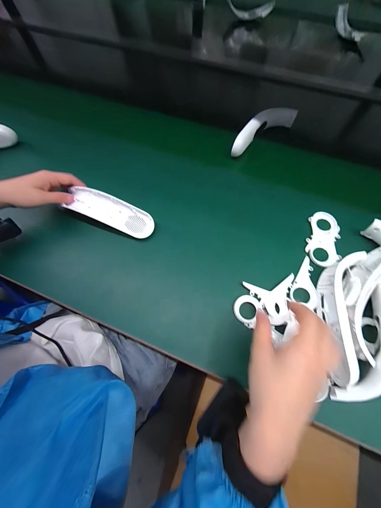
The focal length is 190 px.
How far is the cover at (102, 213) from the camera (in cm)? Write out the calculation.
Edge pixels: (68, 190), (154, 227)
Physical size ~ 17.6 cm
Apparent size = sqrt((154 - 68)**2 + (227 - 190)**2) = 94 px
Depth = focal length * physical size / apparent size = 190 * 17.6 / 94 = 35.6 cm
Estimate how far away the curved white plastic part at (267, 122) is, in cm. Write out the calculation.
Edge pixels: (231, 149), (298, 111)
Physical size ~ 18.8 cm
Apparent size = sqrt((298 - 231)**2 + (149 - 111)**2) = 77 px
Depth = focal length * physical size / apparent size = 190 * 18.8 / 77 = 46.4 cm
